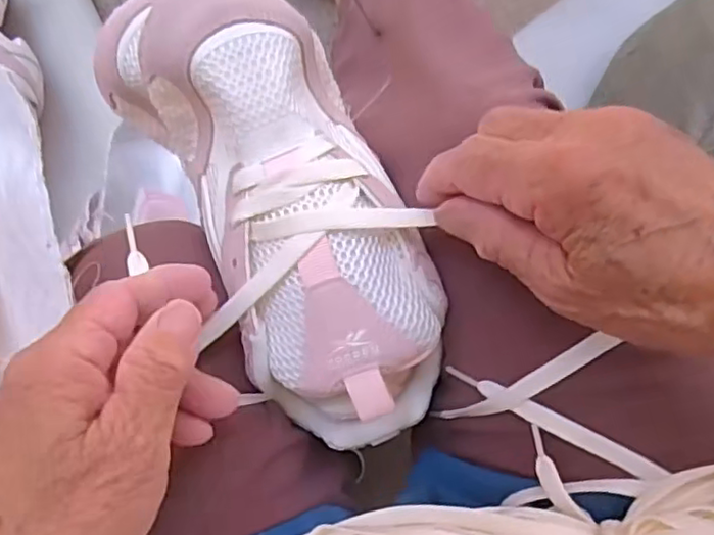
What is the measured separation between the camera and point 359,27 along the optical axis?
456 mm

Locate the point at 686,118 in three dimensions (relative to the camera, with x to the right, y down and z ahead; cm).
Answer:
(24.9, -11.3, 51.9)

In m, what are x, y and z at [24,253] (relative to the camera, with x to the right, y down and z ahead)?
(-0.145, -0.006, 0.278)

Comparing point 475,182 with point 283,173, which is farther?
point 283,173

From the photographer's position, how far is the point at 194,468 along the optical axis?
0.283 m

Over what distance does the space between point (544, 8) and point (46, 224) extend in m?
0.578

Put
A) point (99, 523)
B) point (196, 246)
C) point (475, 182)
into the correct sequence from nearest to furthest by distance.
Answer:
point (99, 523), point (475, 182), point (196, 246)

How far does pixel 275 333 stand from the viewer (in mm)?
278

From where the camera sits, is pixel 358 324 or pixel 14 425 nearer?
pixel 14 425

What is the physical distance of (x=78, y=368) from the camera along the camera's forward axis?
0.658 feet

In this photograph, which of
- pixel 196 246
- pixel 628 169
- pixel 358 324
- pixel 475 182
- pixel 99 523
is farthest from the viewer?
pixel 196 246

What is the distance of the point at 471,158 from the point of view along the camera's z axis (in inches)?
9.22

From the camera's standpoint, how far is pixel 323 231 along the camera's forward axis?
0.264 meters

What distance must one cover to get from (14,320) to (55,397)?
125mm

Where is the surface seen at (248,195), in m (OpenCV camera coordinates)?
(-0.045, -0.030, 0.272)

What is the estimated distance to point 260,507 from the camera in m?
0.294

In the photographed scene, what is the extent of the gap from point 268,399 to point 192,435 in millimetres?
55

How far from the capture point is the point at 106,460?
7.34 inches

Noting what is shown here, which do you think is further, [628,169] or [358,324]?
[358,324]

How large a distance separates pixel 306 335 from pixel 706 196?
150 millimetres

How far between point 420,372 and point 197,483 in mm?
118

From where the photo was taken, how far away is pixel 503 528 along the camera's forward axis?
0.832 feet

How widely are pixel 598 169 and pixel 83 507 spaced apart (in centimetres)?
17.9
